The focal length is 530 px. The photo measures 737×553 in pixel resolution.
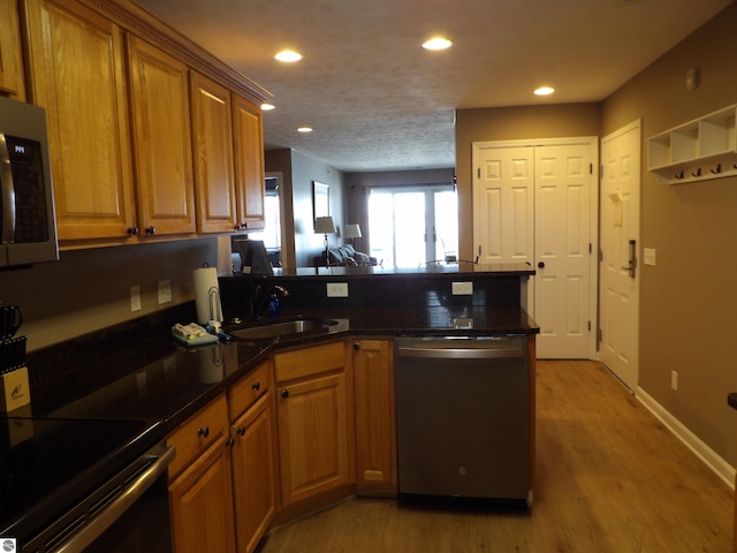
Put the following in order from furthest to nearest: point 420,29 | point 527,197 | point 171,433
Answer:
point 527,197 > point 420,29 > point 171,433

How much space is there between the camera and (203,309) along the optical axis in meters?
2.70

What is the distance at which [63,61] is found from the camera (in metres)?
1.55

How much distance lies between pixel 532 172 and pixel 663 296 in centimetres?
189

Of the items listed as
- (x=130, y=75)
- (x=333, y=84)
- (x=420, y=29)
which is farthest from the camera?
(x=333, y=84)

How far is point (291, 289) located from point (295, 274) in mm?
96

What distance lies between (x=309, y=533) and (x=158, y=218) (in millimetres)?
1548

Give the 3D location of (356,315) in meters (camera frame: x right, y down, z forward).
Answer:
(-0.07, 0.21, 2.89)

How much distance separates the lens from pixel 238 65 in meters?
3.51

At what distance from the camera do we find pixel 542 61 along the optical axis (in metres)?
3.60

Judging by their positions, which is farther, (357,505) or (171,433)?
(357,505)

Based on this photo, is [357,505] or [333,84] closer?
[357,505]

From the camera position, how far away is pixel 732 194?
2695 millimetres

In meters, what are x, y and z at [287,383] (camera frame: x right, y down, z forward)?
(-0.37, 0.48, 2.38)

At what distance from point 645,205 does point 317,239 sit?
5.97 m

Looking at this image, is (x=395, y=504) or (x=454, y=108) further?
(x=454, y=108)

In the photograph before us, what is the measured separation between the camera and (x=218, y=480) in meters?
1.81

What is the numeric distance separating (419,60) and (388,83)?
0.59 meters

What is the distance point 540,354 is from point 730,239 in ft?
8.63

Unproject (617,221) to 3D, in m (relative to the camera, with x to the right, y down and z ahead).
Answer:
(2.10, -0.46, 4.45)

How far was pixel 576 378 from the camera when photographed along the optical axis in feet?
14.9

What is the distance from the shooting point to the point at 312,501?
2.55 metres

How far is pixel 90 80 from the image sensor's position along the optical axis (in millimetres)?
1671
